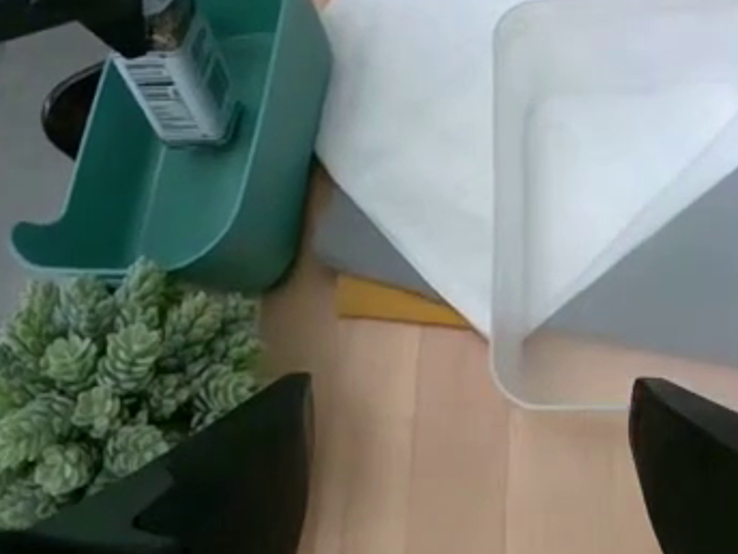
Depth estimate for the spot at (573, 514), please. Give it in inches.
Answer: 12.2 in
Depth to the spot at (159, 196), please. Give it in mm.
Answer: 450 mm
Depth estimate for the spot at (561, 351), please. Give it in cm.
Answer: 33.5 cm
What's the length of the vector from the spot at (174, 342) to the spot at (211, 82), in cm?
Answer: 17.9 cm
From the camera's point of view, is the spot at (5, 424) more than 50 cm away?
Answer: No
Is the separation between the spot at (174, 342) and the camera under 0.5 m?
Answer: Yes
